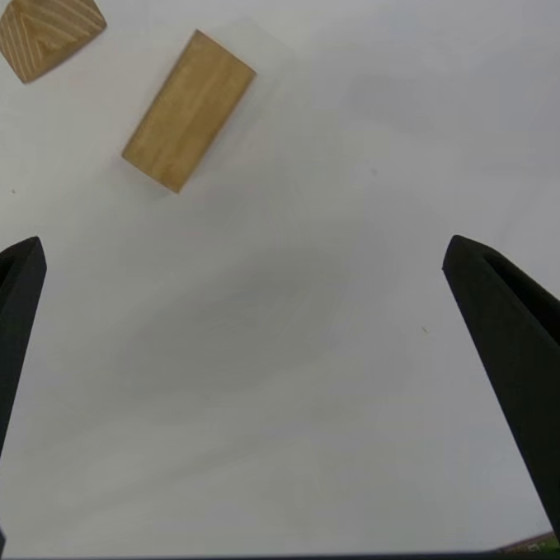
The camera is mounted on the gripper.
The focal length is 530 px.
**Question:** The wooden block at (210, 77) — how wide is it in reality?
**Answer:** 0.029 m

